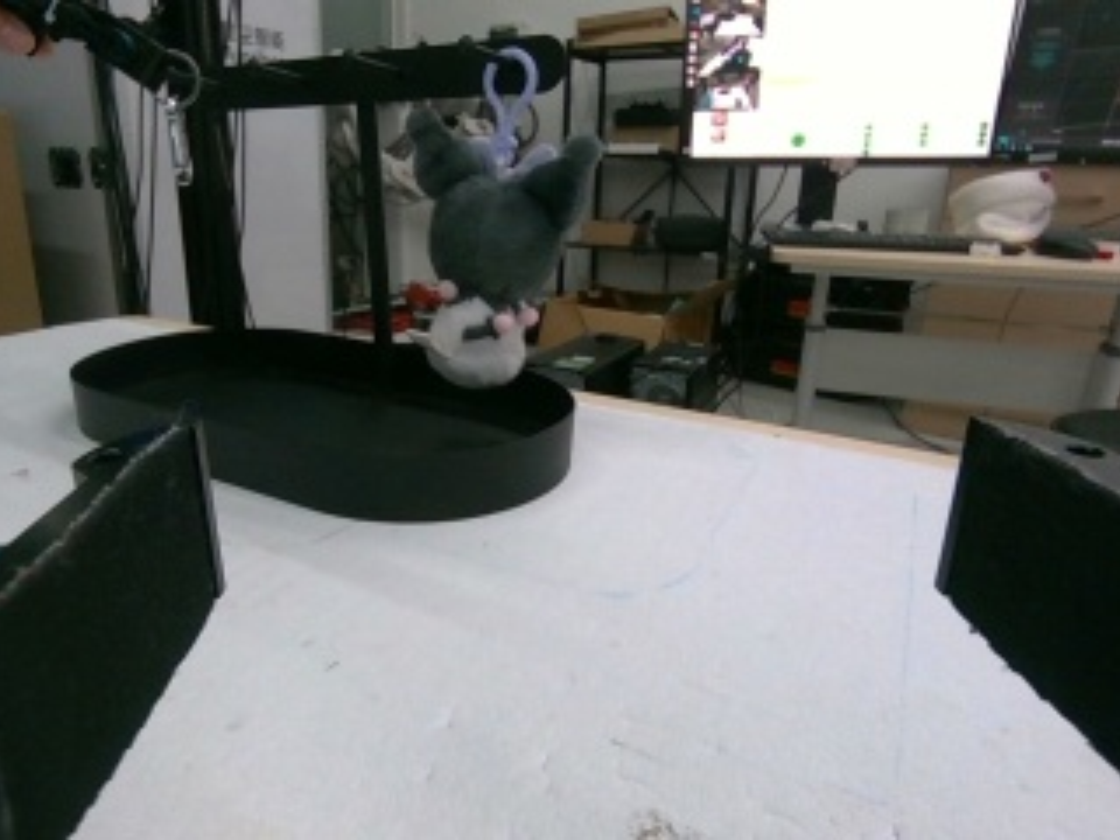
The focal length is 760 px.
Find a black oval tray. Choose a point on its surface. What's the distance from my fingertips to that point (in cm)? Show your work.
Where the fingertips would meet: pixel (557, 463), depth ≈ 11.2 cm
Black oval tray: pixel (288, 393), depth ≈ 47.4 cm
Ahead = object depth − fingertip depth = 47.4 − 11.2 = 36.2 cm
Right of the fingertips ≈ -13.9 cm
Down from the fingertips ≈ -2.2 cm
Straight-line distance = √(ahead² + right² + down²) = √(36.2² + (-13.9)² + (-2.2)²) = 38.8 cm
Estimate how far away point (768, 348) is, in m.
2.736
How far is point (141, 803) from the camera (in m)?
0.174
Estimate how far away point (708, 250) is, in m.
2.875
